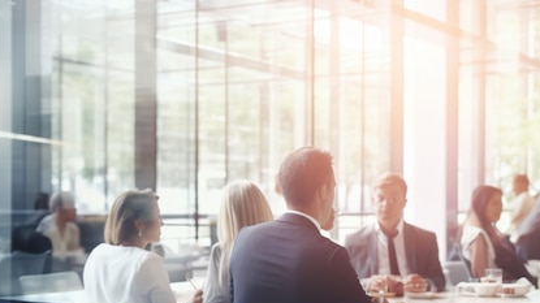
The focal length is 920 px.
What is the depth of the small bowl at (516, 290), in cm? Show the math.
Endpoints: (501, 290), (530, 290)
Real size: about 15.1 cm
Apparent size = 530 - 501 = 29 px
Distance = focal length * real size / apparent size = 920 * 15.1 / 29 = 479.0 cm
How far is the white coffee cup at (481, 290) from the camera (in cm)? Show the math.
Endpoints: (455, 288), (500, 289)
Real size: about 23.0 cm
Apparent size = sqrt((500 - 455)^2 + (289 - 288)^2) = 45 px
Distance = focal length * real size / apparent size = 920 * 23.0 / 45 = 470.2 cm
